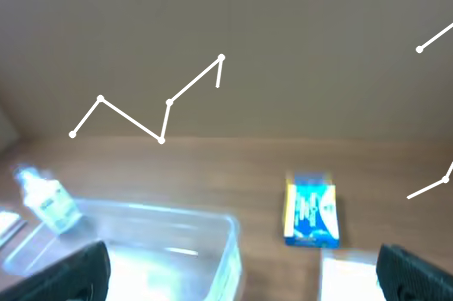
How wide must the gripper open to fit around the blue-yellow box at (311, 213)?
8.6 centimeters
